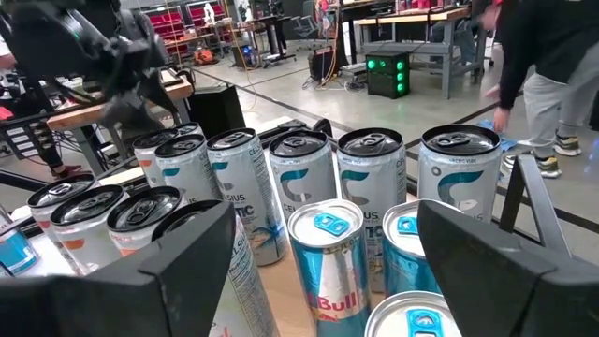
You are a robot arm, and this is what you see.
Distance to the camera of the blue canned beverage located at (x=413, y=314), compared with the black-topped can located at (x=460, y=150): closer.
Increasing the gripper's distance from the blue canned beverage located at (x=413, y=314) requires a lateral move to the left.
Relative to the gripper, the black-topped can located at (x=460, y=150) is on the right.
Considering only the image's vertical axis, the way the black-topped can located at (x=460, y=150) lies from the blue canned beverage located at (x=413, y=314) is up.
